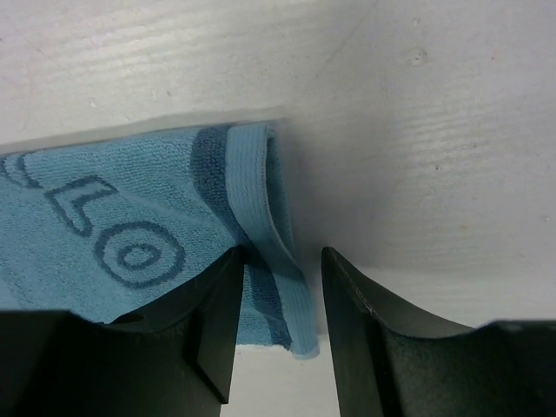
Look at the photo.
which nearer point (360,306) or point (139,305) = point (360,306)
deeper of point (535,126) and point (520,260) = point (520,260)
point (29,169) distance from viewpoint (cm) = 13.5
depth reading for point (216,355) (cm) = 9.1
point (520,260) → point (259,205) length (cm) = 10.6
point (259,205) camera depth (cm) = 12.0
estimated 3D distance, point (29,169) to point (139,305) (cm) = 7.6
